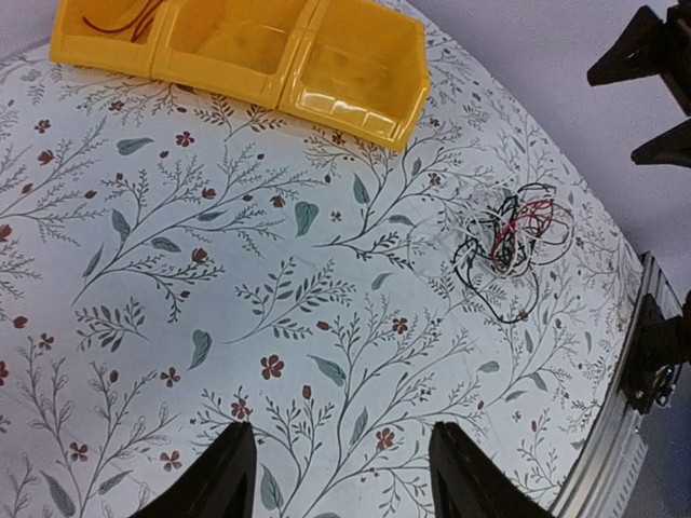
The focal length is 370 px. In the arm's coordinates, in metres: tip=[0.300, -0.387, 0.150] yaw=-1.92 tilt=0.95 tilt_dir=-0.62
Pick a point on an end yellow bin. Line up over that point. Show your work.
End yellow bin: at (358, 81)
Where the gripper would land: (263, 427)
Error right in the image ≈ 0.071 m
Error up in the image ≈ 0.352 m
Image right, in the arm's axes = (cos(yaw), sin(yaw)) = (cos(-1.92), sin(-1.92)) = (-0.342, -0.940)
Image up, in the arm's axes = (-sin(yaw), cos(yaw)) = (0.940, -0.342)
Move = error right × image right + error up × image up = 0.071 × (-0.342, -0.940) + 0.352 × (0.940, -0.342) = (0.307, -0.187) m
New position = tip + move = (0.300, -0.387) + (0.307, -0.187) = (0.607, -0.574) m
Distance to move = √(0.307² + (-0.187)²) = 0.359 m
Lined up to begin with (within 0.02 m)? 0.359 ≥ 0.02, so no
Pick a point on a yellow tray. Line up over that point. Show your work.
Yellow tray: at (339, 64)
Where the gripper would land: (263, 427)
Error right in the image ≈ 0.047 m
Error up in the image ≈ 0.376 m
Image right, in the arm's axes = (cos(yaw), sin(yaw)) = (cos(-1.92), sin(-1.92)) = (-0.342, -0.940)
Image up, in the arm's axes = (-sin(yaw), cos(yaw)) = (0.940, -0.342)
Move = error right × image right + error up × image up = 0.047 × (-0.342, -0.940) + 0.376 × (0.940, -0.342) = (0.337, -0.173) m
New position = tip + move = (0.300, -0.387) + (0.337, -0.173) = (0.637, -0.560) m
Distance to move = √(0.337² + (-0.173)²) = 0.379 m
Lined up to begin with (within 0.02 m)? 0.379 ≥ 0.02, so no
